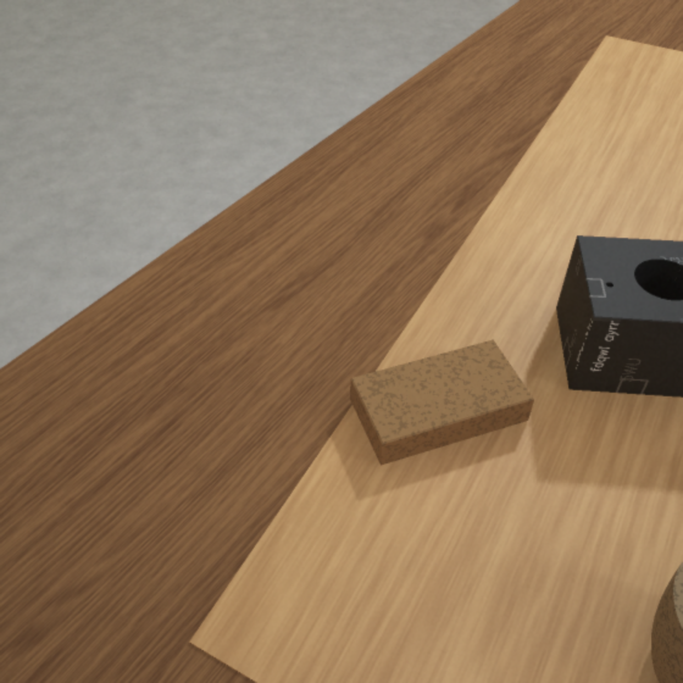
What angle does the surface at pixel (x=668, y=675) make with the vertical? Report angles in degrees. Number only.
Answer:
10
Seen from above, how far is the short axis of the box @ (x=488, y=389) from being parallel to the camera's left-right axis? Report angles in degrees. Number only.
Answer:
71
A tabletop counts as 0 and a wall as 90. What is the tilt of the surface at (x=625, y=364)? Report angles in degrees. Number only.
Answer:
90
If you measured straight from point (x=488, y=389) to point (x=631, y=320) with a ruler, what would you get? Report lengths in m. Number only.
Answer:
0.079
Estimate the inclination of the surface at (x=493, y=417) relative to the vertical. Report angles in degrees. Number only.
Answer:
1
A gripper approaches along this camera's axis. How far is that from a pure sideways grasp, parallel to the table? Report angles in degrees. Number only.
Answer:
47
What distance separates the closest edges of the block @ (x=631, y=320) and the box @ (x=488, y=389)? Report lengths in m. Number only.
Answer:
0.033
